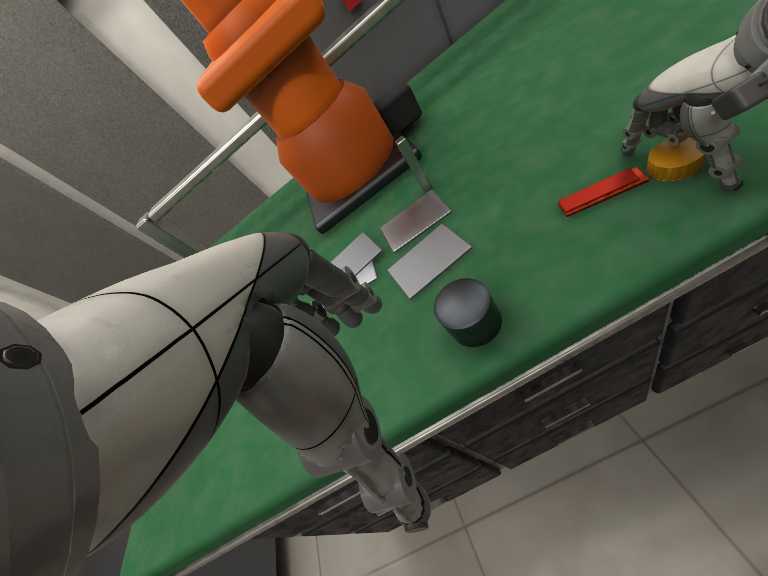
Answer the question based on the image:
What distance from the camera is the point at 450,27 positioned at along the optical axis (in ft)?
3.60

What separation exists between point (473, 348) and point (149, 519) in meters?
0.65

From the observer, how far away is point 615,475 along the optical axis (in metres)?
0.89

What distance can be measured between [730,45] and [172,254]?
4.25 m

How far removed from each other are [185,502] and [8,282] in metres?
4.49

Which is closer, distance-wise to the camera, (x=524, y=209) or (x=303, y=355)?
(x=303, y=355)

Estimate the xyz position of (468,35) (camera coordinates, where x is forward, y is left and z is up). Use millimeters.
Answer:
(922, -252, 752)

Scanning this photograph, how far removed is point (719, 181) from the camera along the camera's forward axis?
33.6 cm

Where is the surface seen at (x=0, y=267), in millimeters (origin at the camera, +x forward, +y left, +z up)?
(2997, 3711, 198)

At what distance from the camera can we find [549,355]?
0.38 m

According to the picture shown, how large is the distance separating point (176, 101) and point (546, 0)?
9.904 ft

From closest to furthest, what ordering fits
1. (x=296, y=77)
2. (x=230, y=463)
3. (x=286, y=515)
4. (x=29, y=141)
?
(x=286, y=515) < (x=230, y=463) < (x=296, y=77) < (x=29, y=141)

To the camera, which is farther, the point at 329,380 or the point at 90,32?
the point at 90,32

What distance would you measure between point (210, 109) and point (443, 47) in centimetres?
251.1

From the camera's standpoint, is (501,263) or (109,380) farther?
(501,263)

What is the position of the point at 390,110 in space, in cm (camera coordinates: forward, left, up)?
(73.3, -1.5, 42.0)

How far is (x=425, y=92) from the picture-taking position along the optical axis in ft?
2.87

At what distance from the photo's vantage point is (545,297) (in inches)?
15.25

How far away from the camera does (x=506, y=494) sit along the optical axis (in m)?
0.99

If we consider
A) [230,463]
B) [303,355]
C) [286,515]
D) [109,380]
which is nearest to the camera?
[109,380]

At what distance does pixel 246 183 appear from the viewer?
3.15m

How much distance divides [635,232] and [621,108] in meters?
0.25

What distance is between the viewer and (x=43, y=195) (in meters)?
2.72
